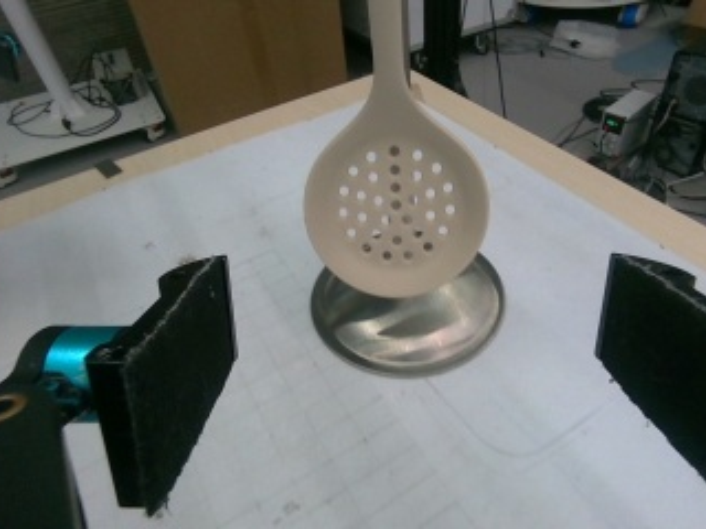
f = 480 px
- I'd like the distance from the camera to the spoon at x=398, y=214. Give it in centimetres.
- ~29.2 cm
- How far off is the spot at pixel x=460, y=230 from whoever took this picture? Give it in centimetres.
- ~28.6 cm
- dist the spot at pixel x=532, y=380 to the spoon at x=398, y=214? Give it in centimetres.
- ~13.7 cm
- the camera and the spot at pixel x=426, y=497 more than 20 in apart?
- no
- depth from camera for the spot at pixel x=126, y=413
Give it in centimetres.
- ~6.4 cm
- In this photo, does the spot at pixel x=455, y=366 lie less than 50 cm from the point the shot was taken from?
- yes
